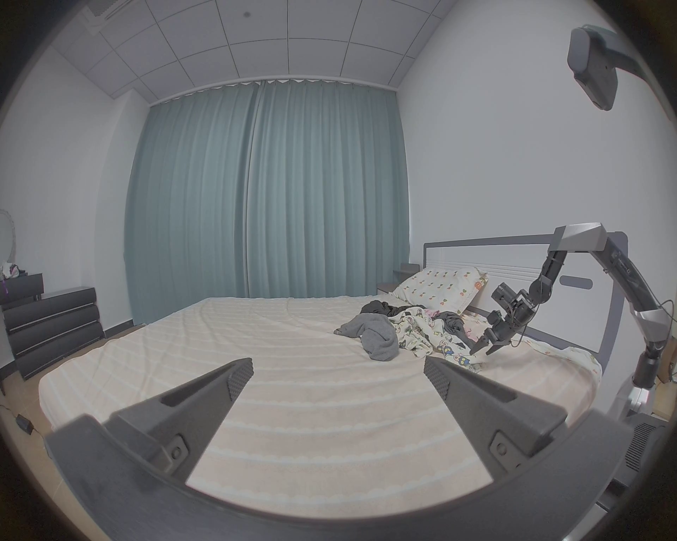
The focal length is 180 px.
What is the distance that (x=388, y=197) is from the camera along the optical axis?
5.996 feet

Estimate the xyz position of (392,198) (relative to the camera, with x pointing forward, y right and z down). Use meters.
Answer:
(1.834, 0.599, -0.766)

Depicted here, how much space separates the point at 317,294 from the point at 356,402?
4.624ft

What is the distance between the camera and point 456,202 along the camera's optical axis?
1139 millimetres

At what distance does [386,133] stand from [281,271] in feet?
6.27

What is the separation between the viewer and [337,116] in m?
1.65

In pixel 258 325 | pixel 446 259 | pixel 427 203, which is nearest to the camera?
pixel 258 325

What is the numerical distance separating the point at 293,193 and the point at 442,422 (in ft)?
6.08

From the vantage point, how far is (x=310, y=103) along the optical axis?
159.3 cm

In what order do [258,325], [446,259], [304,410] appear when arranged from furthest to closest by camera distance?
[446,259]
[258,325]
[304,410]

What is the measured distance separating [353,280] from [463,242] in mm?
1059

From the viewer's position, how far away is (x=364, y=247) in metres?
1.82

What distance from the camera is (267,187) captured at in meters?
1.61

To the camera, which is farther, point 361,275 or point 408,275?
point 361,275

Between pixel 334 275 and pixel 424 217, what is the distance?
1.03m

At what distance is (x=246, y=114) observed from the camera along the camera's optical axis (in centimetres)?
147.3

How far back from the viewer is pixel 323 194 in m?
1.70

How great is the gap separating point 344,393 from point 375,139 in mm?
2242

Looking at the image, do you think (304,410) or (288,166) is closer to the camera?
(304,410)

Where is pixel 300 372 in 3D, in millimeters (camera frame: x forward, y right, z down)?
(506, -111, 315)

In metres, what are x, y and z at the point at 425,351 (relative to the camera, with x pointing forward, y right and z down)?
(0.575, 0.314, 0.291)

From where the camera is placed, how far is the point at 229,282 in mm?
1614

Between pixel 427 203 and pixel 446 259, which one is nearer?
pixel 446 259
